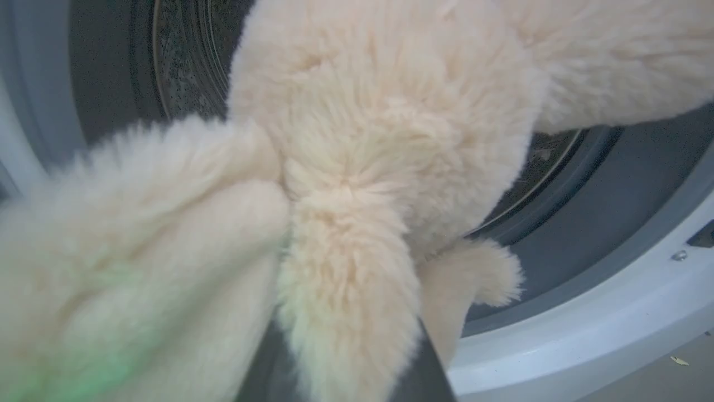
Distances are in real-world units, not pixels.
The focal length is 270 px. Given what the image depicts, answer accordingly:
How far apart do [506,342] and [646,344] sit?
0.108 m

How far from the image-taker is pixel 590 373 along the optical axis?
220 mm

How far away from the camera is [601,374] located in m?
0.214

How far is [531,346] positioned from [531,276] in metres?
0.067

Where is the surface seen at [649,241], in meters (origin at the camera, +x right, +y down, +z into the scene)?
(0.181, 0.029, 0.154)

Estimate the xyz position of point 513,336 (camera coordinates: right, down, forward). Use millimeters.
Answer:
(135, 118, 221)

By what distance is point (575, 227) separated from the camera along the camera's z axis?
199 mm

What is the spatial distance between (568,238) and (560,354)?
113mm

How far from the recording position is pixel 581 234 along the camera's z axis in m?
0.193

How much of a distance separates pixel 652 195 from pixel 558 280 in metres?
0.081

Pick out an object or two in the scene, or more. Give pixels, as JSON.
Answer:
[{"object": "perforated steel drum", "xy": [184, 55]}]

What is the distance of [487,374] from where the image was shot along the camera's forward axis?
25.2cm

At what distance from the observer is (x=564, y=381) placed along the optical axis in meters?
0.229

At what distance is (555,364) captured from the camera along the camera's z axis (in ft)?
0.769

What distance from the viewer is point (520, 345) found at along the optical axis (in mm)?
226
